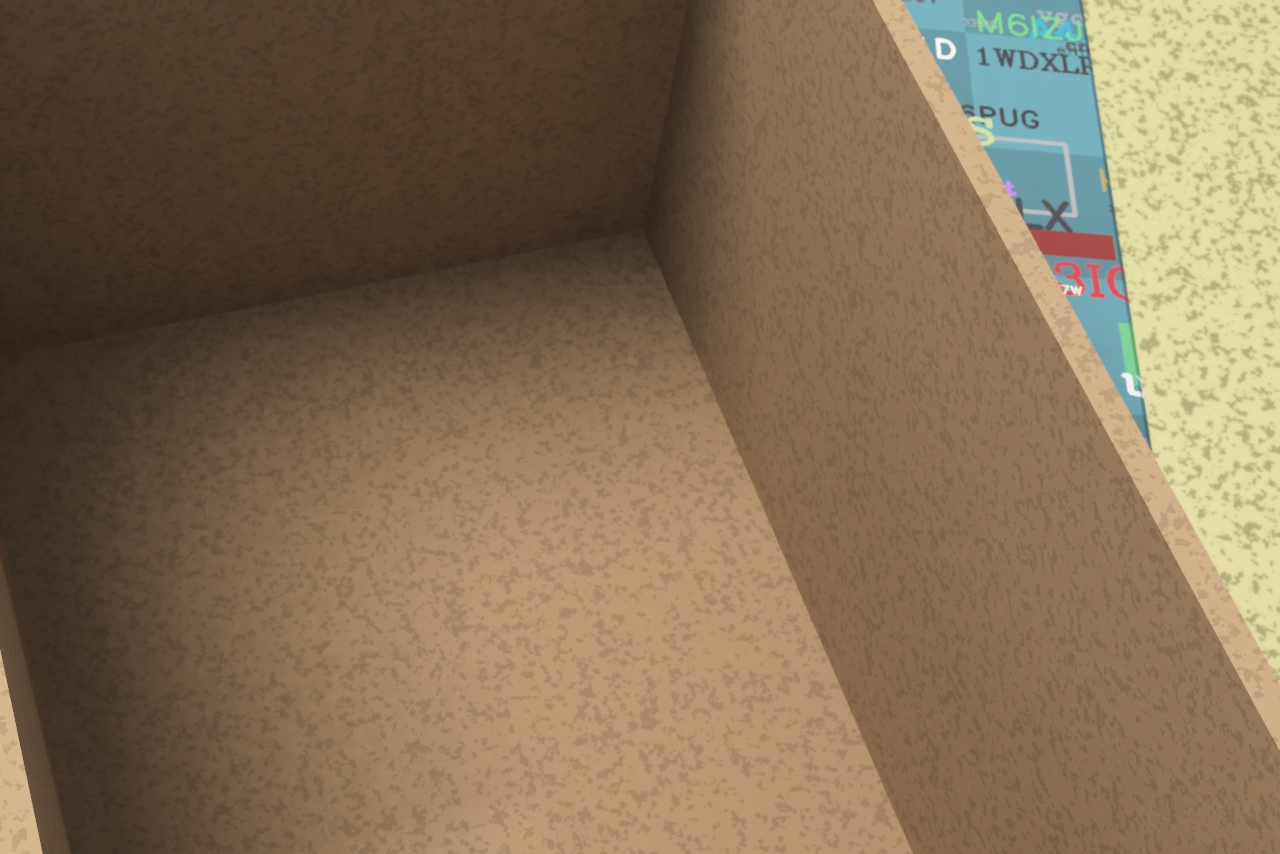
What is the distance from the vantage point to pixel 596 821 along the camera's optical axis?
1.597 feet

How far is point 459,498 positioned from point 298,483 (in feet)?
0.136

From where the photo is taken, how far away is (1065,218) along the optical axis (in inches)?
24.14

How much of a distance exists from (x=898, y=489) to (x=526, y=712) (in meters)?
0.112

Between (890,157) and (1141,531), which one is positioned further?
(890,157)

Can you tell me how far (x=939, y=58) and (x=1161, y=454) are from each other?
0.787 m

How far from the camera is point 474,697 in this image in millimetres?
500

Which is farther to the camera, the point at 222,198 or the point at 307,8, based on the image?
the point at 222,198

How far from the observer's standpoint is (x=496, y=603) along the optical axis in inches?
20.29

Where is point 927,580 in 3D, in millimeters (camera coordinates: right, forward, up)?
(63, 448, -34)

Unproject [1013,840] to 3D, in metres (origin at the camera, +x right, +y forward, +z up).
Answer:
(0.079, 0.435, -0.088)

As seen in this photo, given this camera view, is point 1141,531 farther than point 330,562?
No

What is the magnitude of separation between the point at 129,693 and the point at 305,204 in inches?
5.17

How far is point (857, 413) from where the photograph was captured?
46.5 cm

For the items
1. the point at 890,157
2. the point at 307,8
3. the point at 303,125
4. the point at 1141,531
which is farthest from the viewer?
the point at 303,125

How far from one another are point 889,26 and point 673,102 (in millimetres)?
137

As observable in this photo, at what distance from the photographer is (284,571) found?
51.3 cm

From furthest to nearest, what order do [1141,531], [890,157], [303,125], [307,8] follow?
[303,125] > [307,8] > [890,157] > [1141,531]

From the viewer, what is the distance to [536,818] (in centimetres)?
48.5

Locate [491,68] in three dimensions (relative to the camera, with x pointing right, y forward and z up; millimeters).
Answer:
(-37, 508, 89)

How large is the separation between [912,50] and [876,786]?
18.8 cm

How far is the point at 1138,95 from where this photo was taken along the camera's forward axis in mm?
1557

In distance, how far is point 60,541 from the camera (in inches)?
20.07
